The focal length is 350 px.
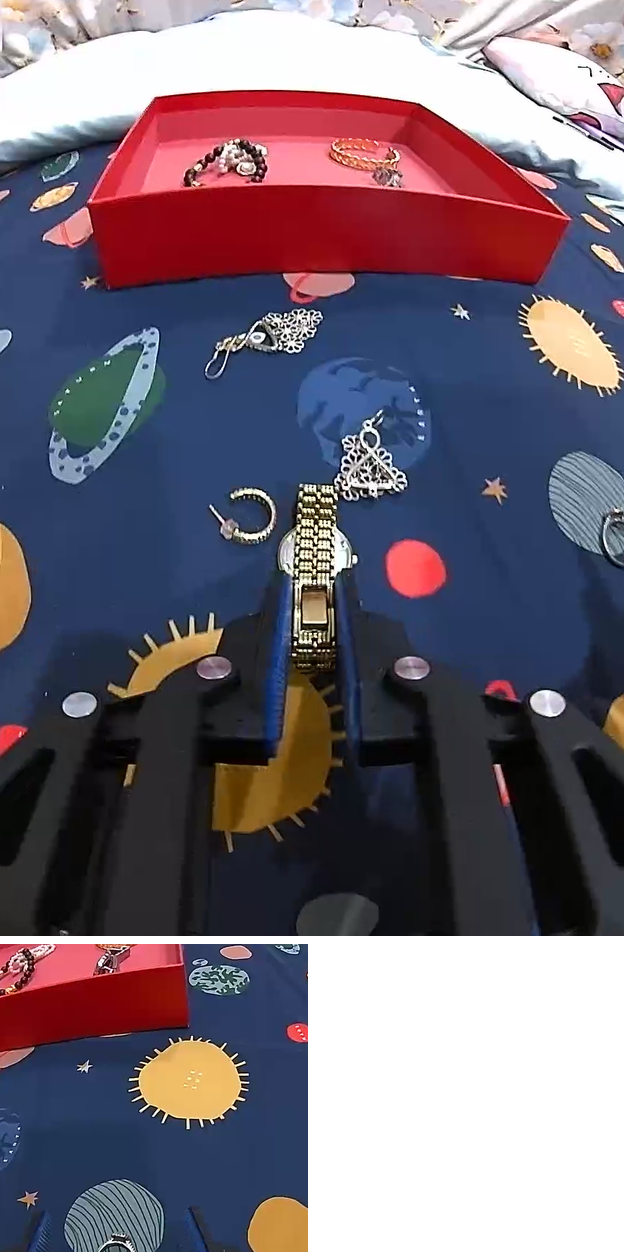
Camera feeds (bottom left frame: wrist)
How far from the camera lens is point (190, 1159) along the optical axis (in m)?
0.176

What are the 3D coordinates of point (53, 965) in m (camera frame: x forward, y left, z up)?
(0.345, 0.104, 0.144)

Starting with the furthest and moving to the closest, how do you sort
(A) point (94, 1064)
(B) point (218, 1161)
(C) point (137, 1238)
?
(A) point (94, 1064) > (B) point (218, 1161) > (C) point (137, 1238)

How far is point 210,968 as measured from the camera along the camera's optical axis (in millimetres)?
292

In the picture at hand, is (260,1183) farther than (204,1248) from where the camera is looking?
Yes

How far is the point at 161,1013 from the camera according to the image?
0.231 metres

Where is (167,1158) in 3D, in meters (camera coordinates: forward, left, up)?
(0.178, -0.007, -0.031)

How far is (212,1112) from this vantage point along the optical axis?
0.192 meters

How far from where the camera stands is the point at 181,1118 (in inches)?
7.57

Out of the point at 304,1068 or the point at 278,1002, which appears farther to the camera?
the point at 278,1002

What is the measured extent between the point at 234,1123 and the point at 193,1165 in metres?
0.033

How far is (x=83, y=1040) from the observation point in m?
0.247

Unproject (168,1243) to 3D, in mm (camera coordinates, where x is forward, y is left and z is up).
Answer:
(149, -8, -65)

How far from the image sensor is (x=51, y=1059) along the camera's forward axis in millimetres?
239

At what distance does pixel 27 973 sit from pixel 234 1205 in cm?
29.7

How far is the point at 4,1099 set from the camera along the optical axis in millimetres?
223

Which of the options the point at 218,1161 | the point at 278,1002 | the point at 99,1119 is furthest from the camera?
the point at 278,1002

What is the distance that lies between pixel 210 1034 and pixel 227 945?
145 mm

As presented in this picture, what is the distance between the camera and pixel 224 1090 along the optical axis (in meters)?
0.201

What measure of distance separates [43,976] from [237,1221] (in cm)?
29.8

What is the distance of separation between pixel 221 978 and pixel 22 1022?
0.163 meters

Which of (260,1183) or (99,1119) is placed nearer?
(260,1183)

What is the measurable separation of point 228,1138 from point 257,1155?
18 millimetres
